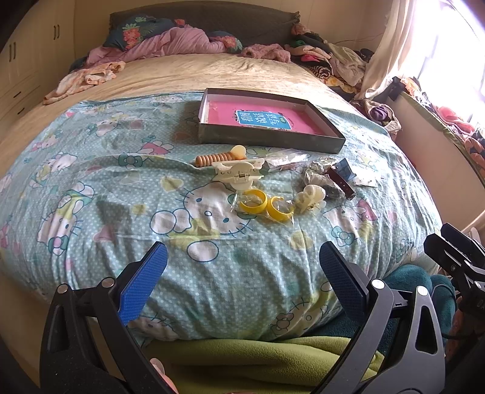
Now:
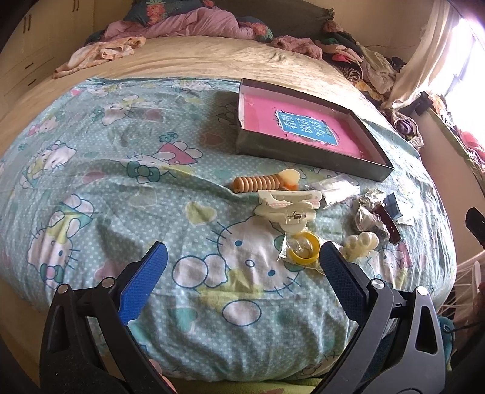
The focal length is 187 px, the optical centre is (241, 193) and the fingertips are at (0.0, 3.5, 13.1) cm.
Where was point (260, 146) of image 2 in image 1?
[217, 135]
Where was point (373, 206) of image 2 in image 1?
[322, 169]
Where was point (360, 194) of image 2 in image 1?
[310, 161]
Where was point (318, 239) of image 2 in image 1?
[266, 194]
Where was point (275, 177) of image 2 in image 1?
[227, 154]
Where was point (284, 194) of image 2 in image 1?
[232, 162]
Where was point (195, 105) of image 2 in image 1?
[168, 114]
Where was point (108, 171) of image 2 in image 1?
[105, 165]
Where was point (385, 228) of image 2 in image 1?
[336, 185]
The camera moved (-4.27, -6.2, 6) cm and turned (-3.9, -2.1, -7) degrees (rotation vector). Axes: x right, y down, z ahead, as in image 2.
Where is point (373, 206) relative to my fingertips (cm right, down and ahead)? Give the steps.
Match in image 1: (322, 169)
Lens distortion: too large to triangulate
Depth ~ 22.7 cm
Right of the camera ~ 19.5 cm
Down from the camera ~ 2.0 cm
Offset = (right, down, depth) - fingertips = (19.5, 2.0, 22.7) - (0.0, 3.5, 13.1) = (19.5, -1.5, 9.6) cm
Would the fingertips close on that exact spot? no
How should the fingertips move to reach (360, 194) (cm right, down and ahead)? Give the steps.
Match in image 1: (310, 161)
Lens distortion: too large to triangulate
Depth ~ 25.9 cm
Right of the camera ~ 19.3 cm
Down from the camera ~ 0.2 cm
Offset = (right, down, depth) - fingertips = (19.3, 0.2, 25.9) - (0.0, 3.5, 13.1) = (19.3, -3.3, 12.8) cm
Would the fingertips close on that exact spot? no
